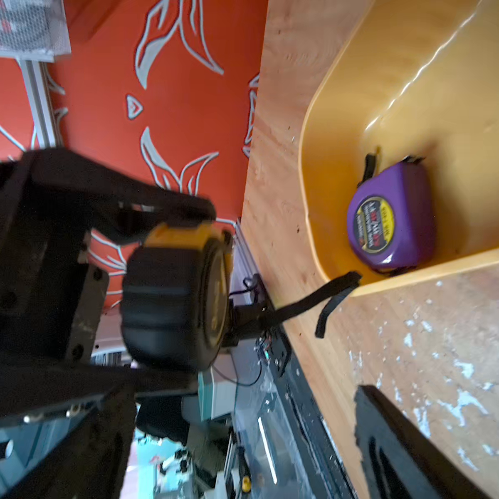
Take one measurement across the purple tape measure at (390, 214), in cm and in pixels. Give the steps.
Physical size: about 6.4 cm
Edges: (348, 212), (433, 217)
Size in pixels = sqrt((433 - 348)^2 + (217 - 212)^2) = 85 px
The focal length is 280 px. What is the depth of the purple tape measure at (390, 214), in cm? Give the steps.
Distance = focal length * physical size / size in pixels = 280 * 6.4 / 85 = 21.1 cm
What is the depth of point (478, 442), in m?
0.181
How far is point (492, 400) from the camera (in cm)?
17.4
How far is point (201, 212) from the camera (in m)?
0.135
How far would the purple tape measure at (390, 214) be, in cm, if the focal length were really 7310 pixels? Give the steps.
Distance = focal length * physical size / size in pixels = 7310 * 6.4 / 85 = 550.4 cm
